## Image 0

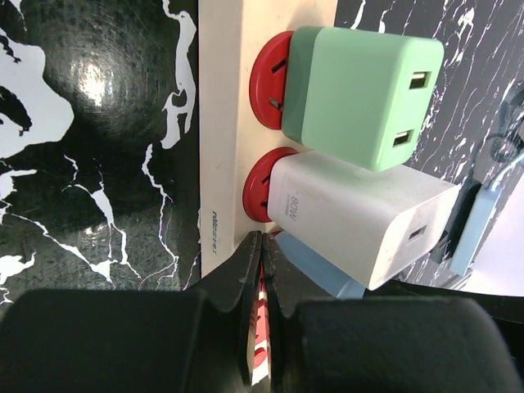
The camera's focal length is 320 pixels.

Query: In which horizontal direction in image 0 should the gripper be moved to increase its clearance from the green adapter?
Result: left
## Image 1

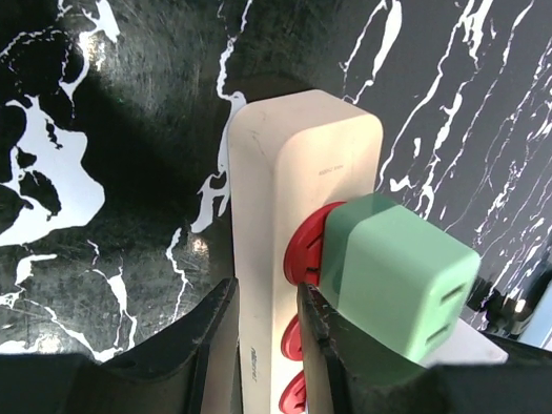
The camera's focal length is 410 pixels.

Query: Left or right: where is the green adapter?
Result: right
